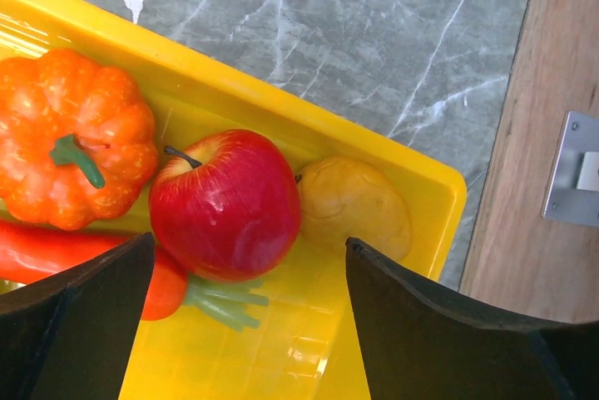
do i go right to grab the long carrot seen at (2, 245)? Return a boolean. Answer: False
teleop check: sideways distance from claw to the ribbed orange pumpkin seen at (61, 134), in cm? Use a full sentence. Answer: Lining my fingers up with the ribbed orange pumpkin seen at (61, 134) takes a sideways move of 7.9cm to the left.
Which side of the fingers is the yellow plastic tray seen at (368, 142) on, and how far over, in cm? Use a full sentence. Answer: The left/right gap between the gripper fingers and the yellow plastic tray seen at (368, 142) measures 6.2cm to the right.
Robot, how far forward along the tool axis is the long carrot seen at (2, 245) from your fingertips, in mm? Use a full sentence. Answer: Along the gripper's pointing direction, the long carrot seen at (2, 245) lies ahead of the fingertips by 9mm.
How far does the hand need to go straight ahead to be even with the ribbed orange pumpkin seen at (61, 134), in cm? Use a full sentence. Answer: Measured along the approach axis, the fingertips are short of the ribbed orange pumpkin seen at (61, 134) by 3.7cm.
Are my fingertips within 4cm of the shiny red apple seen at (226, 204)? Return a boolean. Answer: True
